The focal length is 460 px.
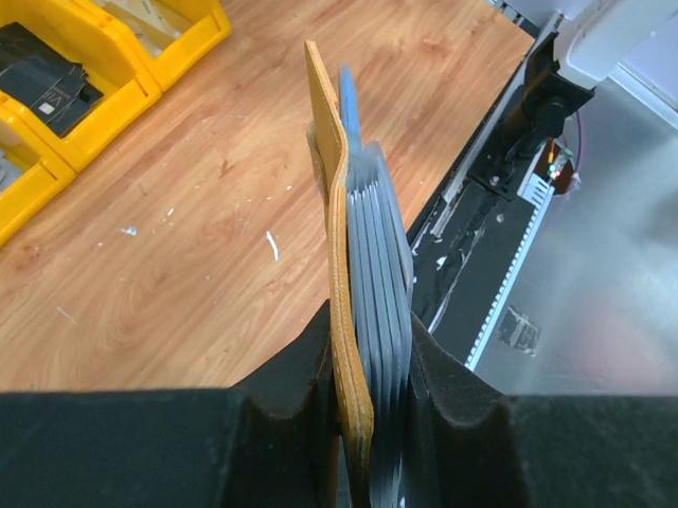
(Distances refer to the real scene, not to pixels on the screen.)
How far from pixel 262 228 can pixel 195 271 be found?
0.081 m

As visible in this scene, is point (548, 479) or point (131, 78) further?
point (131, 78)

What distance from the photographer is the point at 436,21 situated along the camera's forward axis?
0.667 metres

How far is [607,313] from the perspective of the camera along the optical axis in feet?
1.846

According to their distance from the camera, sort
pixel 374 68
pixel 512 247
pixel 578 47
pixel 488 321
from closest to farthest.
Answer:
1. pixel 578 47
2. pixel 488 321
3. pixel 512 247
4. pixel 374 68

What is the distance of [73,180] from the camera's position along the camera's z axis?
0.464 m

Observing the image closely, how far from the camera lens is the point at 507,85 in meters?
0.659

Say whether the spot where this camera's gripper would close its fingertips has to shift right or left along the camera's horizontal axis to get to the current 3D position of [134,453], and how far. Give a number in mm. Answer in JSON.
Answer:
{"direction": "left", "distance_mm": 27}

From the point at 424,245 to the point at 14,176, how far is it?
0.413 meters

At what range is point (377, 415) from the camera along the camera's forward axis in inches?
3.54

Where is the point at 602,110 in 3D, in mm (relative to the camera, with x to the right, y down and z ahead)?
(422, -230, 696)

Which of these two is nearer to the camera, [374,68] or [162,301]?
[162,301]

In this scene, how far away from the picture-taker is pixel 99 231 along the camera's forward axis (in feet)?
1.486

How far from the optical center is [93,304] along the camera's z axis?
1.413 feet

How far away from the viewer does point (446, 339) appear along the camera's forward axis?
0.497m

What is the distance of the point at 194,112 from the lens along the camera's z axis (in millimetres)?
520

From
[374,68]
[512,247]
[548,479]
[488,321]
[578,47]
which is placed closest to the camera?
[548,479]

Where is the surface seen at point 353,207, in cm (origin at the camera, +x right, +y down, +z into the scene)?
(0.4, -1.1, 10.8)

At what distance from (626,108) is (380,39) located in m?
0.429

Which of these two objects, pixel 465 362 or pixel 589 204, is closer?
pixel 465 362

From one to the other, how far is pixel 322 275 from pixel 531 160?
34.4 cm

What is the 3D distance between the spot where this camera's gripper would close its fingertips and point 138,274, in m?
0.360

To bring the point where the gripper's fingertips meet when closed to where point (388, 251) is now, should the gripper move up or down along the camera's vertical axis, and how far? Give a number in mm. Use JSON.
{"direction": "up", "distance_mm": 21}

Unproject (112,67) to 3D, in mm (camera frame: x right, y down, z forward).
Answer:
(-224, -186, 475)

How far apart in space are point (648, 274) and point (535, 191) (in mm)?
203

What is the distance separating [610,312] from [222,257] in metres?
0.485

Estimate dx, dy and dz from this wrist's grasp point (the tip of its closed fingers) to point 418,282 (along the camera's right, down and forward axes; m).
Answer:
(0.080, 0.012, 0.366)
